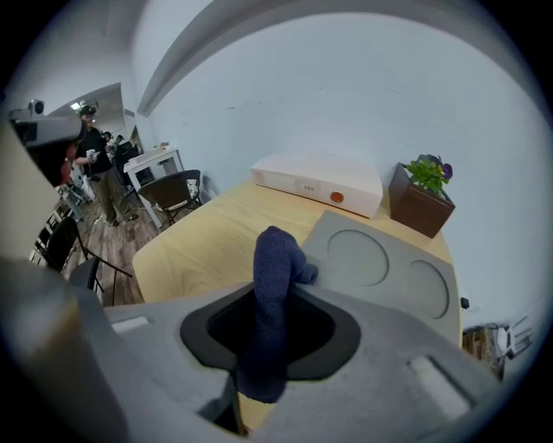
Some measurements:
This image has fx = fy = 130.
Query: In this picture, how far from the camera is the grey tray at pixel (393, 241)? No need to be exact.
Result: 15 centimeters.
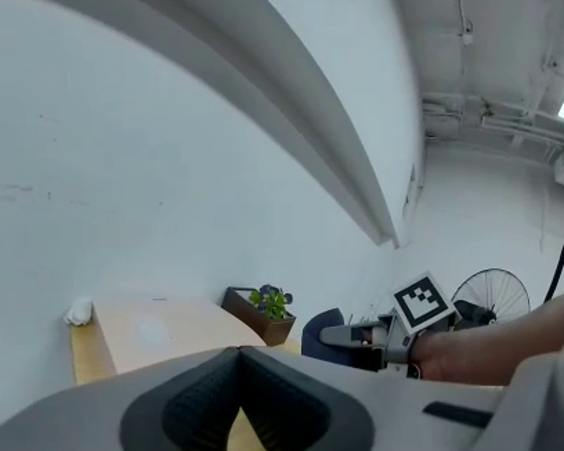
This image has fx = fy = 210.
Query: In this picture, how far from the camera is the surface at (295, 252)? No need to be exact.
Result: 88 centimeters.
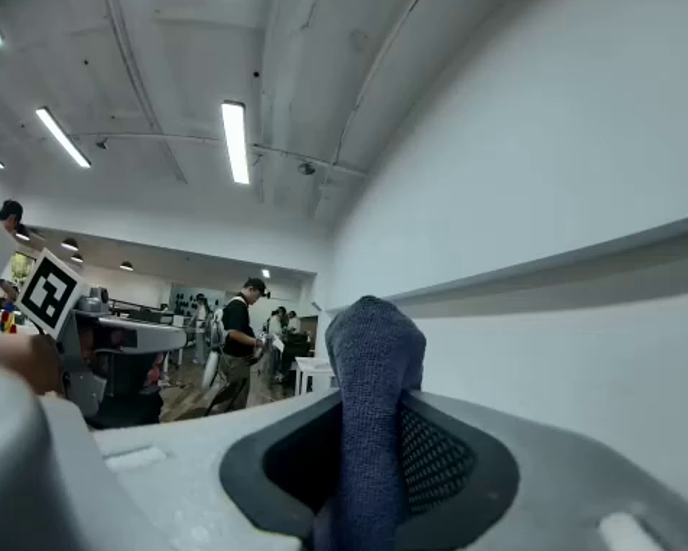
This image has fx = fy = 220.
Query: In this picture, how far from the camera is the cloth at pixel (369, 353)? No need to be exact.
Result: 9 centimeters.
